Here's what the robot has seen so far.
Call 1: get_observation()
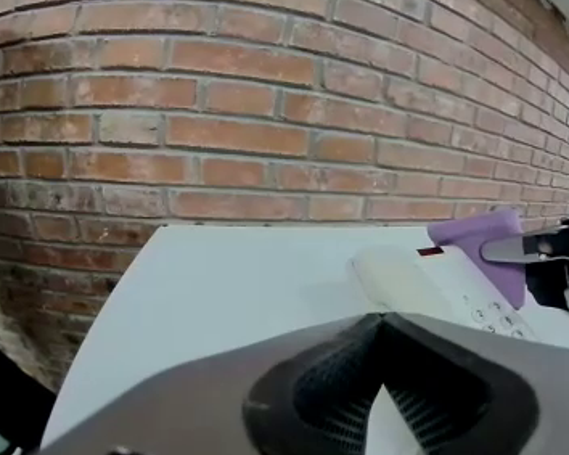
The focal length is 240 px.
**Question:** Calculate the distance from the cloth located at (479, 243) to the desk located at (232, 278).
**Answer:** Somewhere around 309 millimeters.

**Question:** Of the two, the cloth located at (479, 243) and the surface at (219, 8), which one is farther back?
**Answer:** The surface at (219, 8), I'd say.

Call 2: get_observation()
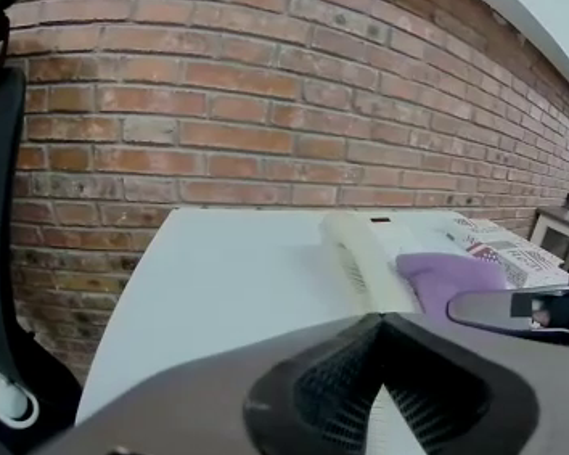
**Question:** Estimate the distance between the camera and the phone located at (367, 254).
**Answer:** 269 millimeters.

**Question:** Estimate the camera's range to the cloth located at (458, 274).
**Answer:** Maybe 181 millimeters.

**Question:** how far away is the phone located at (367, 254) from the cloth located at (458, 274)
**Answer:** 108 millimeters or so.

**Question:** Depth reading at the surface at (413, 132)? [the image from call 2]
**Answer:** That's 552 millimeters.

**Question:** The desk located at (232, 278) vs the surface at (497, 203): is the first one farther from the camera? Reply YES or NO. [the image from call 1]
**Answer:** NO

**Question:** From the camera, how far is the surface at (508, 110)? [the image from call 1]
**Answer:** About 383 millimeters from the camera.

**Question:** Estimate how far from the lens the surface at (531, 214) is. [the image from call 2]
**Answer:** The depth is 812 millimeters.

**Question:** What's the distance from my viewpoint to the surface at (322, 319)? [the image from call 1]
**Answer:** It's about 263 millimeters away.

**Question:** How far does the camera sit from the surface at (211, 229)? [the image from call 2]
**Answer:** Approximately 479 millimeters.

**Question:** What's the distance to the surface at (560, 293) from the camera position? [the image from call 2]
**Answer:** Maybe 93 millimeters.

